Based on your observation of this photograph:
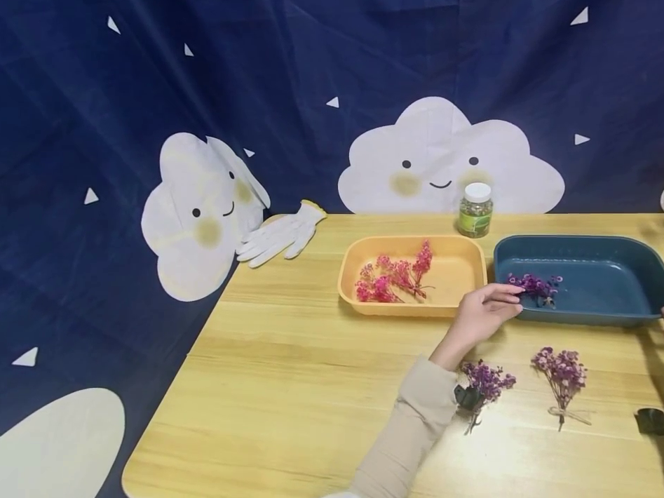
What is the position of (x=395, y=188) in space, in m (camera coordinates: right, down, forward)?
(0.138, -0.147, 0.703)

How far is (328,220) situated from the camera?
2.529 ft

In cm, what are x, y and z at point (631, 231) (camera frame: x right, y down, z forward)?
(54.7, -3.5, 53.1)

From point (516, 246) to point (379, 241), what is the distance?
25.5cm

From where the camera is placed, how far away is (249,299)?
0.665m

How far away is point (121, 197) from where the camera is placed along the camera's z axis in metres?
0.527

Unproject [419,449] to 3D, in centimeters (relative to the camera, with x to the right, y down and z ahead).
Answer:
(10.0, 25.4, 36.6)

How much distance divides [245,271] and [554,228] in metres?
0.628

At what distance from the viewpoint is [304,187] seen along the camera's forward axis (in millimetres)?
751

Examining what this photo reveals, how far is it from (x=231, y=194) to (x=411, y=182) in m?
0.385

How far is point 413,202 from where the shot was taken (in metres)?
0.717

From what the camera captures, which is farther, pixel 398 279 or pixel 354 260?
pixel 354 260

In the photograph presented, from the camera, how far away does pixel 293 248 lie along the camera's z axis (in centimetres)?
73.6

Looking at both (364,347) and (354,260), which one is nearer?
(364,347)

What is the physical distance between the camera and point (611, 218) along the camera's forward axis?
1.879ft

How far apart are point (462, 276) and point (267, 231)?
456mm

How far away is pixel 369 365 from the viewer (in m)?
0.521

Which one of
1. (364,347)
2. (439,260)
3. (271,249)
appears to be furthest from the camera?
(271,249)

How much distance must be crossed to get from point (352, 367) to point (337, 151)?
45.8 centimetres

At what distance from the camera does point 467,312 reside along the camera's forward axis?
405 mm

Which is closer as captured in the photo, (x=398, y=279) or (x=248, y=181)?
(x=398, y=279)

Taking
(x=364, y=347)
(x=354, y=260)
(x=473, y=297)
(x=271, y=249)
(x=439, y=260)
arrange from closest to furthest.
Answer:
(x=473, y=297) < (x=364, y=347) < (x=439, y=260) < (x=354, y=260) < (x=271, y=249)

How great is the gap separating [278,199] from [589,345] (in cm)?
67.8
